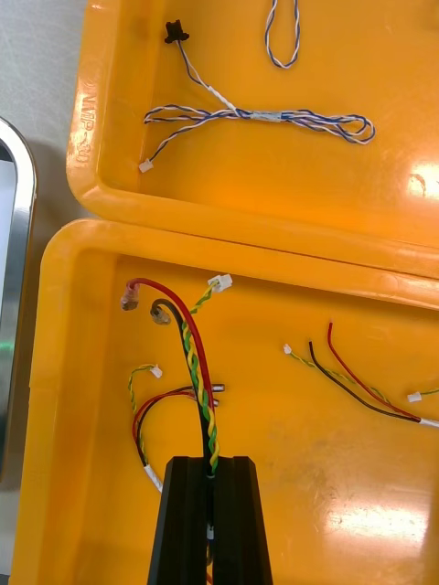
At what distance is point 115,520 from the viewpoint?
0.897 feet

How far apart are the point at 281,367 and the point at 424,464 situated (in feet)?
0.422

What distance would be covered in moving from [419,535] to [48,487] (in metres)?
0.266

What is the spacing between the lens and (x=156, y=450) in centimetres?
26.1

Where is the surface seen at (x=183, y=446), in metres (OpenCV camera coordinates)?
(-0.020, 0.112, 0.260)

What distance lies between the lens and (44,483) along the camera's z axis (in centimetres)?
19.8

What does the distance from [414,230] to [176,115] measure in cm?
17.0

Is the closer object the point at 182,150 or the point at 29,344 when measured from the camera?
the point at 182,150

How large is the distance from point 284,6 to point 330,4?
0.090 feet

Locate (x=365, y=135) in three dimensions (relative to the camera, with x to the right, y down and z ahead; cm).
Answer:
(9.7, -9.9, 22.6)

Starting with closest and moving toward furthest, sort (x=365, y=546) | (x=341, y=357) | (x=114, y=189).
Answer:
(x=114, y=189), (x=341, y=357), (x=365, y=546)

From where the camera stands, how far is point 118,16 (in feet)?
0.528

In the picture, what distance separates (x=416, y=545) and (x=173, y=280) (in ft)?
0.882

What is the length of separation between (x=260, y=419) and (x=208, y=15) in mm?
265

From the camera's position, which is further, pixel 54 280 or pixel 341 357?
pixel 341 357

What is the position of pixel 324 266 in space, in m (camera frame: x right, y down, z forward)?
(0.055, -0.013, 0.176)

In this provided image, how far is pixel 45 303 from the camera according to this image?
181 mm

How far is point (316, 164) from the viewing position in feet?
0.753

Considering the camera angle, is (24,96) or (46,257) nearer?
(46,257)

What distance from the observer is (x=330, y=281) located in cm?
17.7

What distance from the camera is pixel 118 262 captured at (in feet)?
0.798

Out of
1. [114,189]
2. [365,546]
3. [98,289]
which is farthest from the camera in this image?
[365,546]

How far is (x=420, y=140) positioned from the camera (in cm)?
22.6
